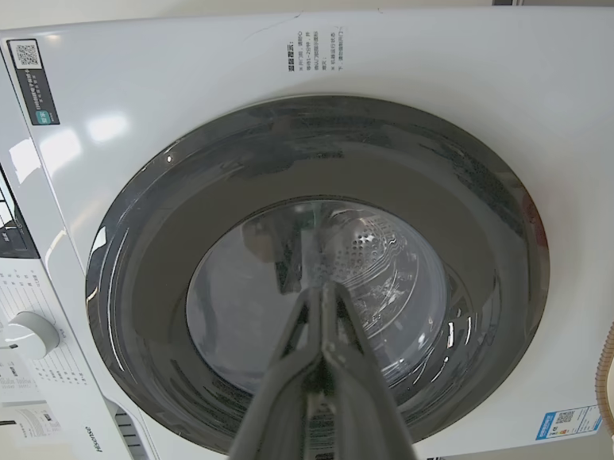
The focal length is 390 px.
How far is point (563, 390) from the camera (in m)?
0.524
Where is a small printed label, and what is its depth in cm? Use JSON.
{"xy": [314, 51], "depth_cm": 31.3}
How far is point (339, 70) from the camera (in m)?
0.319
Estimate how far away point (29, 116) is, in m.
0.329
